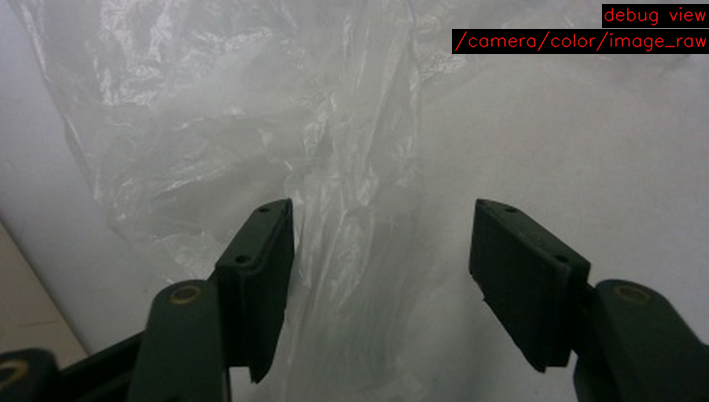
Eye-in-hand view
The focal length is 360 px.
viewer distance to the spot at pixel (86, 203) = 5.1 inches.
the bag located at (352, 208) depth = 4.1 inches.
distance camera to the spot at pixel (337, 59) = 4.8 inches.
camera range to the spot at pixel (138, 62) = 5.4 inches.
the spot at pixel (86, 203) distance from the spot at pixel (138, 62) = 2.2 inches.
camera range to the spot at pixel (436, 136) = 5.0 inches.
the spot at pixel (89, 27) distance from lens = 5.6 inches.
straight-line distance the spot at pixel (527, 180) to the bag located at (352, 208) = 2.5 inches.
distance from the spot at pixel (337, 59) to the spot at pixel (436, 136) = 1.7 inches.
